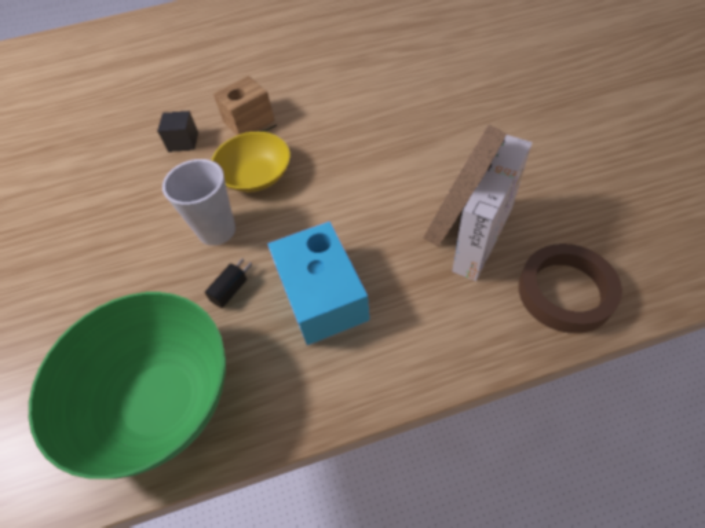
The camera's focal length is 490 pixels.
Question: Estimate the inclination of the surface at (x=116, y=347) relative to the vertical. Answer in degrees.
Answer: 39

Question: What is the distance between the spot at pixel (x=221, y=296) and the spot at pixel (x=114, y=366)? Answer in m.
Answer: 0.135

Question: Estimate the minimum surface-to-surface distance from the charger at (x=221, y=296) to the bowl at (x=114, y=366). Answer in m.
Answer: 0.041

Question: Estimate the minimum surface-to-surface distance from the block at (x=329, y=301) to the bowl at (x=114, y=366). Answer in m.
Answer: 0.078

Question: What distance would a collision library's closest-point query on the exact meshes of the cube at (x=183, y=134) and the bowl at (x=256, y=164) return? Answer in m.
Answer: 0.061

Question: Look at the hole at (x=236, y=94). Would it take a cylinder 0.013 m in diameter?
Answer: Yes.

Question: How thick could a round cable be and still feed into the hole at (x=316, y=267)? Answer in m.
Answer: 0.020

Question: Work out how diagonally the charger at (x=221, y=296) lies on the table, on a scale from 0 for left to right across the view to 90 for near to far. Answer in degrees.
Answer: 57

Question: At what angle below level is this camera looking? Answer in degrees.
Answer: 56

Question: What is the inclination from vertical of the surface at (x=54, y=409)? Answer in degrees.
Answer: 22

